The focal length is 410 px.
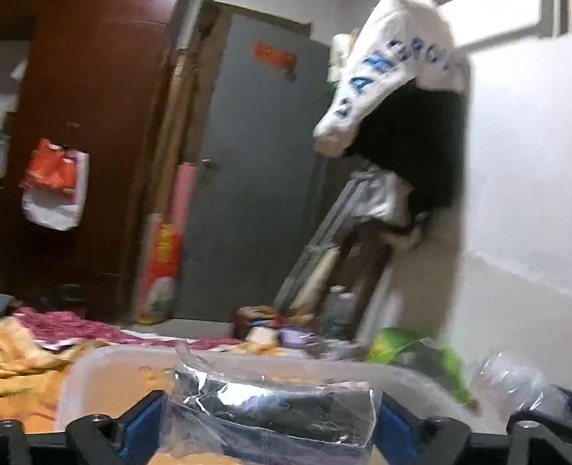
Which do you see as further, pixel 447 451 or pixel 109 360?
pixel 109 360

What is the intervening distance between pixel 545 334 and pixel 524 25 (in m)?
0.907

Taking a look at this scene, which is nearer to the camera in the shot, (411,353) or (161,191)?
(411,353)

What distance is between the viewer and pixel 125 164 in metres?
2.030

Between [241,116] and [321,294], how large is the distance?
129.6 cm

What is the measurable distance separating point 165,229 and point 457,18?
1.885 m

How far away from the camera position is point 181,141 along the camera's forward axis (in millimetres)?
2449

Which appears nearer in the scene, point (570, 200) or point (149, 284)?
point (570, 200)

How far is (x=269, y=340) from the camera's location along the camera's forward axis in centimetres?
139.6

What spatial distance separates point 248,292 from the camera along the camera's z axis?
8.549 ft

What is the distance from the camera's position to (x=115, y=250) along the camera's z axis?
6.794ft

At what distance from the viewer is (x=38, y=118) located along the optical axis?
1866mm

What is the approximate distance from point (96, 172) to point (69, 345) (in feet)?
4.397

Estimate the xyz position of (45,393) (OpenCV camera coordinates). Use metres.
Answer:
(-0.511, 0.320, 0.700)

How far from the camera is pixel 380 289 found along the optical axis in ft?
5.037

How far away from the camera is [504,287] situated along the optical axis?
94.0 cm

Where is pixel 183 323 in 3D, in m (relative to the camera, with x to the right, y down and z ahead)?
(-0.638, 0.554, 2.428)
